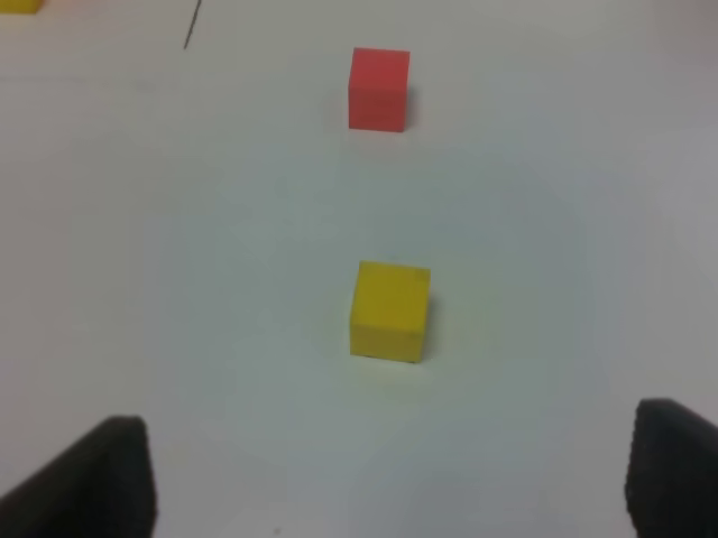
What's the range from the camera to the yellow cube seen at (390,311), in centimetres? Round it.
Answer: Looking through the camera, the yellow cube seen at (390,311) is about 36 centimetres away.
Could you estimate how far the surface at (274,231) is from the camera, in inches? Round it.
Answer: Looking through the camera, the surface at (274,231) is about 17 inches away.
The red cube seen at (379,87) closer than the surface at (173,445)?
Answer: no
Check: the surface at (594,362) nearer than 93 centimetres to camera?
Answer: yes
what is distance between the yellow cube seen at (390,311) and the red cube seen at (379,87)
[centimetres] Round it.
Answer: Measured in 3D, the distance from the yellow cube seen at (390,311) to the red cube seen at (379,87) is 18 centimetres.
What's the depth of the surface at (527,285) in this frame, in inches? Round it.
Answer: The surface at (527,285) lies at roughly 16 inches from the camera.
